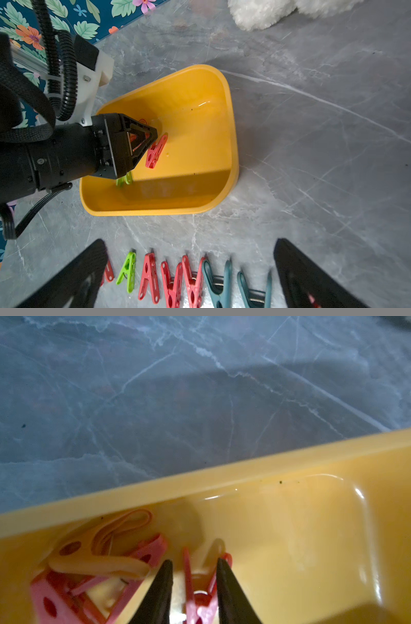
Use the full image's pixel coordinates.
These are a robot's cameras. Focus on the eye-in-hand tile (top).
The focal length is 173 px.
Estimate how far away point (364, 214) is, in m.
0.164
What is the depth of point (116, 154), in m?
0.167
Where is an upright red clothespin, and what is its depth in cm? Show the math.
Position in the image: (156, 150)
Edge pixels: (147, 167), (161, 137)
Size in pixels = sqrt((161 - 147)**2 + (167 - 137)**2) = 33 px
True size ~ 4.8 cm
Depth = focal length * true size / size in pixels = 173 * 4.8 / 33 = 25.2 cm
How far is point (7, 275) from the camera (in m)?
0.438
